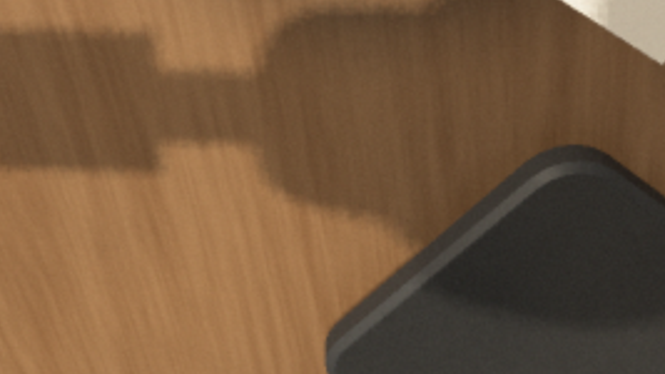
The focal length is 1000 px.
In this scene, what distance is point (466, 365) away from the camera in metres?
0.208

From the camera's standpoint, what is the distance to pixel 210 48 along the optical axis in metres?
0.170

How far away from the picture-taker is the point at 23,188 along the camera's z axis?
0.187m

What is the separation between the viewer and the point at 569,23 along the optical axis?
0.170 m

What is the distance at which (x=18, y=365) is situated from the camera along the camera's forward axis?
0.713 feet

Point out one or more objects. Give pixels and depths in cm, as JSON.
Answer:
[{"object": "phone", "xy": [618, 360], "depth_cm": 20.8}]

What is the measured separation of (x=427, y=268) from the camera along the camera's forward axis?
19.3cm
